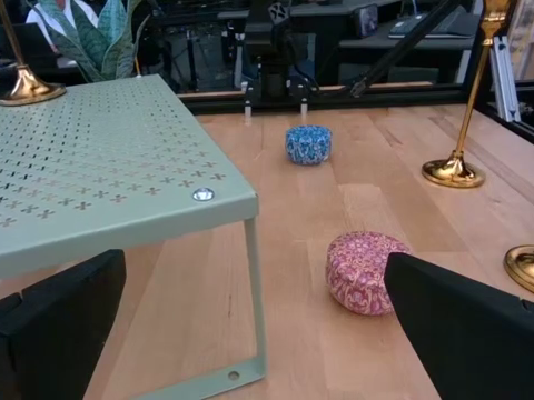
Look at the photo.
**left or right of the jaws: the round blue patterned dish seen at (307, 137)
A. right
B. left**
A. right

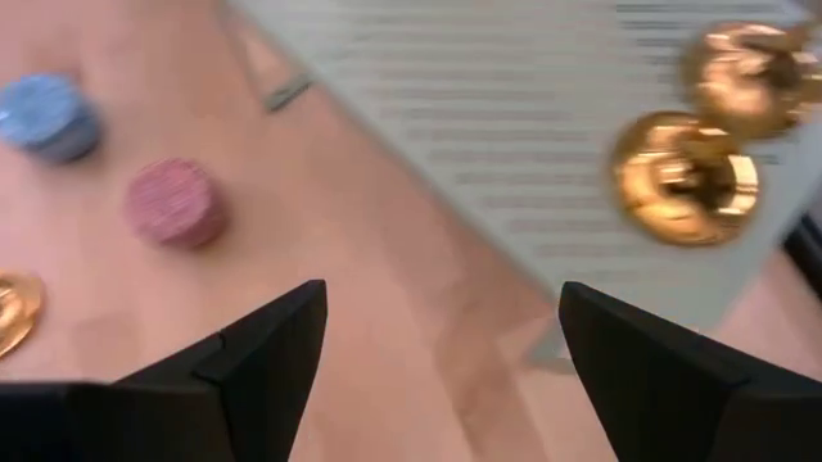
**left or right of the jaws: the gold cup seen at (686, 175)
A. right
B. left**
A. right

